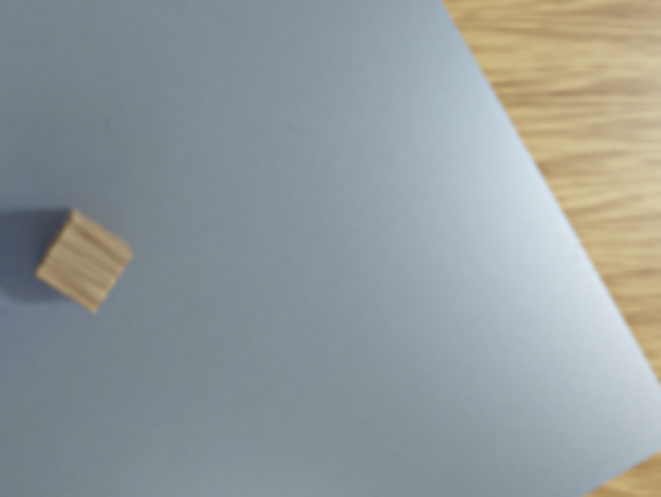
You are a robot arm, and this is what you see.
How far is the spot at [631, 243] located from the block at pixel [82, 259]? 254 millimeters
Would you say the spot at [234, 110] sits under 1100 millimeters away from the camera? yes
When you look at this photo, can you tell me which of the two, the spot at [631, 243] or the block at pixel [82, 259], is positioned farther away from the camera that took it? the spot at [631, 243]
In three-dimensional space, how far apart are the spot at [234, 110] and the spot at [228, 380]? 123 millimeters
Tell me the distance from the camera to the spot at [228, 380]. 452 millimeters
